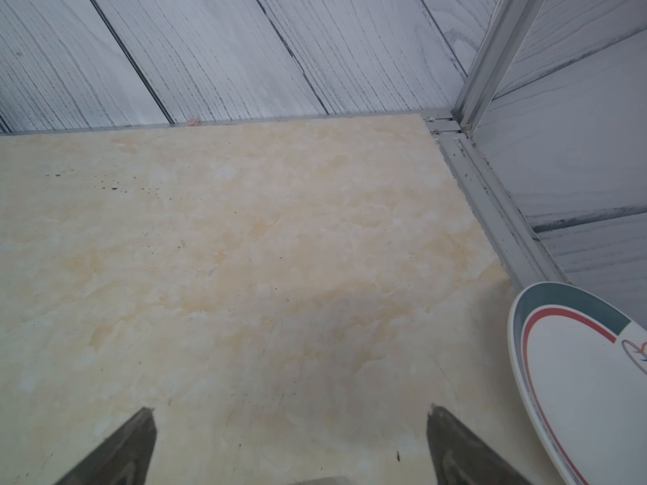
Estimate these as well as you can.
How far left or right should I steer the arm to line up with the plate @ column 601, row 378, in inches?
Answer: Roughly 8.7in right.
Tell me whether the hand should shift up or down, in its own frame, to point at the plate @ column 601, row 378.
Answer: Move down.
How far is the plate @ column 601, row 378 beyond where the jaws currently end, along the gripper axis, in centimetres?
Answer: 7.6cm along the approach axis.
